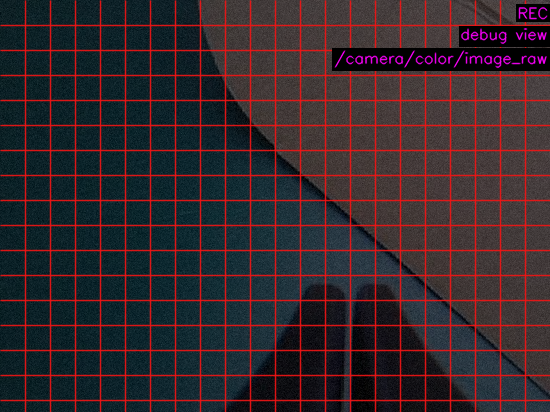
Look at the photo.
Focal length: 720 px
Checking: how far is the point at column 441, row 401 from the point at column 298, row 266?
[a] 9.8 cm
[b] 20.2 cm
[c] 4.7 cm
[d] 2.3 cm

b

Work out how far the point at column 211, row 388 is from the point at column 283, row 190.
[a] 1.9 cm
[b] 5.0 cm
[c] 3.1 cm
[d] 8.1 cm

d

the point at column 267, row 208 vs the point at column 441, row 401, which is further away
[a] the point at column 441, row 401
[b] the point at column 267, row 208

b

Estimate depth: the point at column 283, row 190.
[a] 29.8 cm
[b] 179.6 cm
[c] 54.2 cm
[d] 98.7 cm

a

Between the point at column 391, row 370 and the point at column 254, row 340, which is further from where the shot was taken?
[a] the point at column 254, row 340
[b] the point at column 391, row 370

a

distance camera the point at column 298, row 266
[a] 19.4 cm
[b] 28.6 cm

b

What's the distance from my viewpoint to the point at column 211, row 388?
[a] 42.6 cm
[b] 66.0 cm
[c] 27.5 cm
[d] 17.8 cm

c

